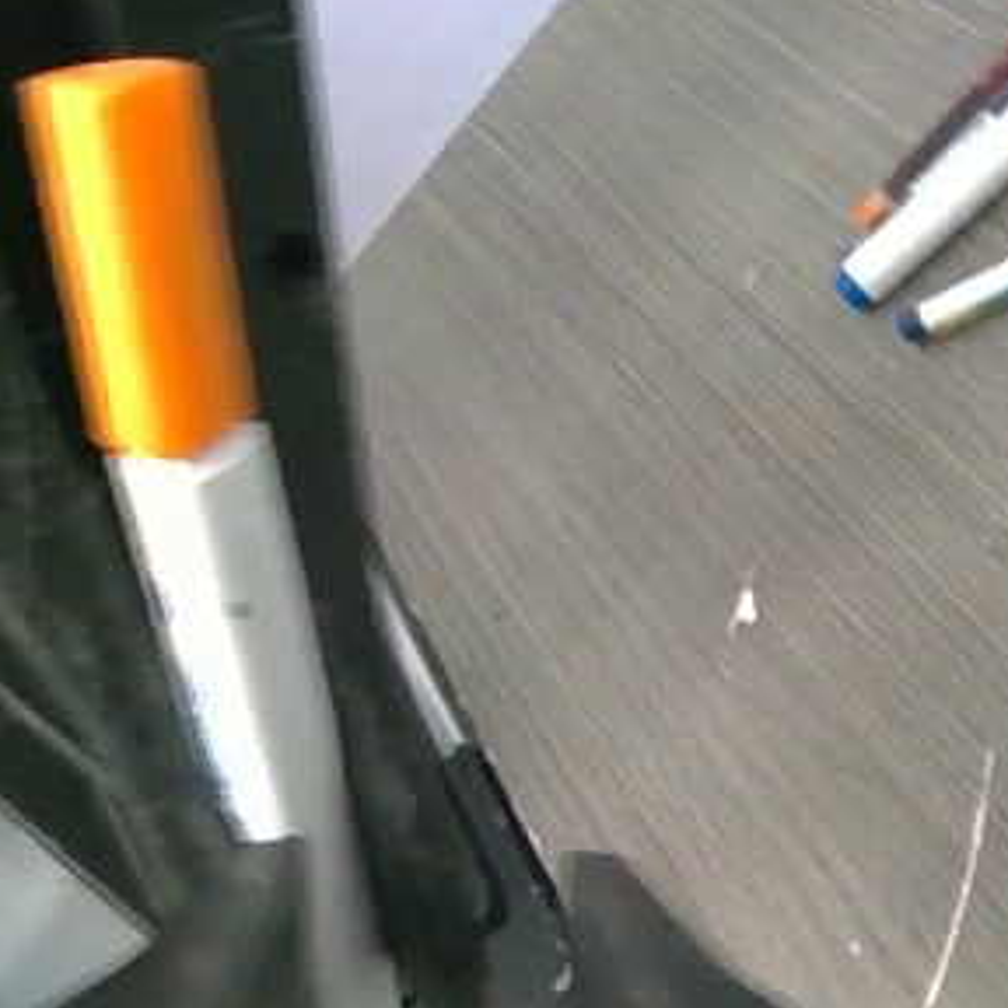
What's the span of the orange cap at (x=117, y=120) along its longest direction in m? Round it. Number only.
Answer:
0.03
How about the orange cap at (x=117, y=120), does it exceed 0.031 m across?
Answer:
no
